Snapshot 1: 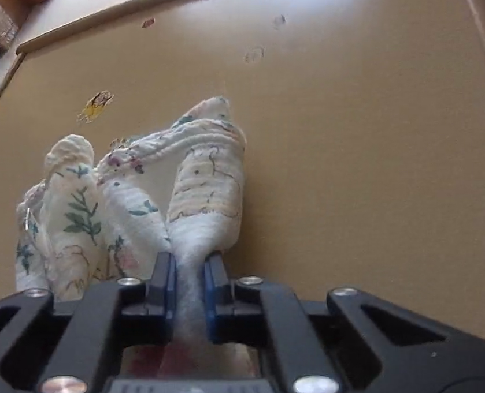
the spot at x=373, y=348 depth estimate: 0.07 meters
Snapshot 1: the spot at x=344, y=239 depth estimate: 0.22 meters
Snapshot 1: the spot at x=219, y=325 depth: 0.09 meters
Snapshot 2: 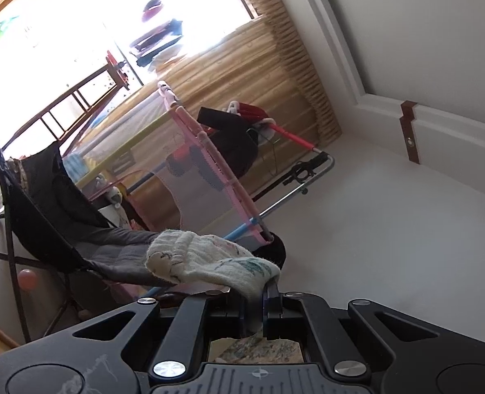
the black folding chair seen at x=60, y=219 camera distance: 1.12 meters
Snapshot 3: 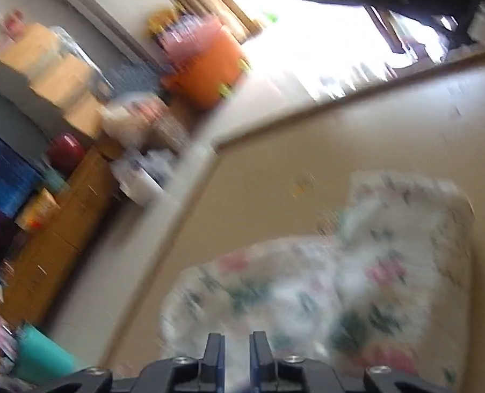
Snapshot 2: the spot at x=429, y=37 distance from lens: 1.32 meters
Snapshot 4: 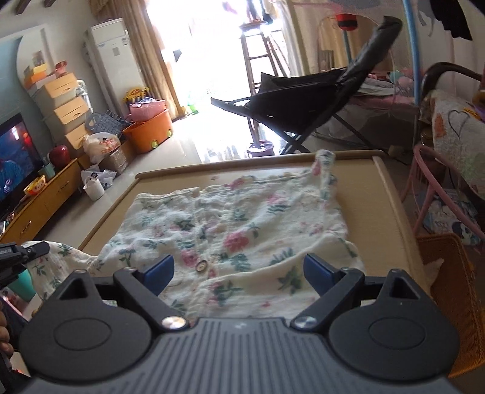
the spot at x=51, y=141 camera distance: 1.74 meters
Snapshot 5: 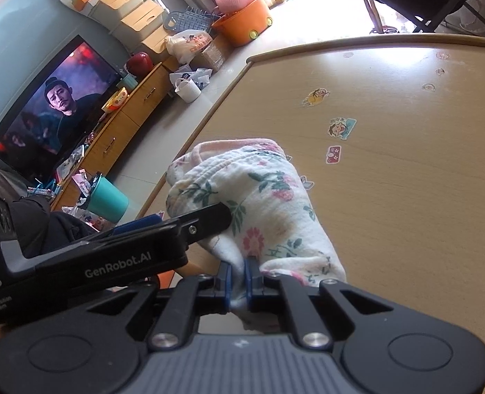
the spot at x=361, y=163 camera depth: 0.21 meters
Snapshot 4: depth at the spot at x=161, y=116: 2.19 meters
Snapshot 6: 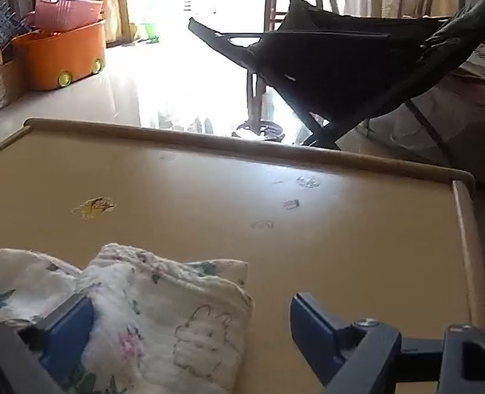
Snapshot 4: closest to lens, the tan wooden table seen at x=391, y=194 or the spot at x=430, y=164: the tan wooden table seen at x=391, y=194
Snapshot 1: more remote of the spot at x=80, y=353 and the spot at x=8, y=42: the spot at x=8, y=42
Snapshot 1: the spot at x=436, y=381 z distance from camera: 0.06 meters
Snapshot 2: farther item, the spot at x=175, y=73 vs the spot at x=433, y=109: the spot at x=175, y=73
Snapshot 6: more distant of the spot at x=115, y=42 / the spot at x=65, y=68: the spot at x=115, y=42
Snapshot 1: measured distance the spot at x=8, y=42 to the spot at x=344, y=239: 2.17 meters
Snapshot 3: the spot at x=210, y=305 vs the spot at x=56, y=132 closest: the spot at x=210, y=305
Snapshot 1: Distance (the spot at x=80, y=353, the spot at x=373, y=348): 0.05 meters
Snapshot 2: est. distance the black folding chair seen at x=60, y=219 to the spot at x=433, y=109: 2.15 meters
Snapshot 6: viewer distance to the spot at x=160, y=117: 1.48 meters
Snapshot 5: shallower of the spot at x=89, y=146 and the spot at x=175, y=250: the spot at x=175, y=250
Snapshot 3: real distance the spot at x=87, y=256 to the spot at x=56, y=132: 0.83 meters
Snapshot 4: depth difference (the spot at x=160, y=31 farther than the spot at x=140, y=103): 0.37 meters
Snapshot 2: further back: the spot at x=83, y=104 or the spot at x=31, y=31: the spot at x=31, y=31
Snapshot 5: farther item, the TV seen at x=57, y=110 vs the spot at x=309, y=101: the TV seen at x=57, y=110
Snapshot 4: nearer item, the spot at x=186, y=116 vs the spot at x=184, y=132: the spot at x=184, y=132
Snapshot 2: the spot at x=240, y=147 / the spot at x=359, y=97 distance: 1.11 meters
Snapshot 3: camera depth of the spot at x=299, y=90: 1.81 meters
